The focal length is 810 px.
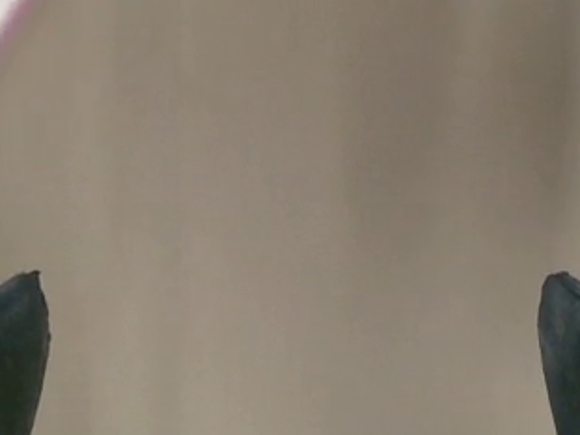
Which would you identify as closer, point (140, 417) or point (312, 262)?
point (312, 262)

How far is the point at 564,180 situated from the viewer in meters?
0.253

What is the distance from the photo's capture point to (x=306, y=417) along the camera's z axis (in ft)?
0.969

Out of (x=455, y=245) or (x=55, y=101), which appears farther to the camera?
(x=55, y=101)

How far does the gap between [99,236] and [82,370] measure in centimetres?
5.5

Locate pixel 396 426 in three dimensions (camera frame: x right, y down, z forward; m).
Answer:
(0.037, 0.073, 0.284)

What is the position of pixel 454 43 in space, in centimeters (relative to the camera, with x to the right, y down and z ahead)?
(5.3, -5.6, 25.8)

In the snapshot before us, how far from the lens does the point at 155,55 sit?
11.56 inches

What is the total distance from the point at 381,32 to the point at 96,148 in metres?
0.118

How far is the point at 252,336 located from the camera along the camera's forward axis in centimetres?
29.8

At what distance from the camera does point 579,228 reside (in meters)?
0.253

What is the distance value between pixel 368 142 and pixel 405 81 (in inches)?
0.95

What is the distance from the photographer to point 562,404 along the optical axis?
5.30 inches

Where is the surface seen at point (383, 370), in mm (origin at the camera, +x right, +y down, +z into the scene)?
(33, 53, 283)

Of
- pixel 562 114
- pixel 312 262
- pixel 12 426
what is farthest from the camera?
pixel 312 262

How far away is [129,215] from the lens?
0.307m

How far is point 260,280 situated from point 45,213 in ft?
0.303

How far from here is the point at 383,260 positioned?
0.277 meters

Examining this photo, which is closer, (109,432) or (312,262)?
(312,262)

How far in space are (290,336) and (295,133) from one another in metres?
0.073

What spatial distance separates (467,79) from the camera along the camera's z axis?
258 mm

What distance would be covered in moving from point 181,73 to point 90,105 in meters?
0.040

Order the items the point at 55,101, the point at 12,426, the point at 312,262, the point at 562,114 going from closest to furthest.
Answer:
the point at 12,426, the point at 562,114, the point at 312,262, the point at 55,101
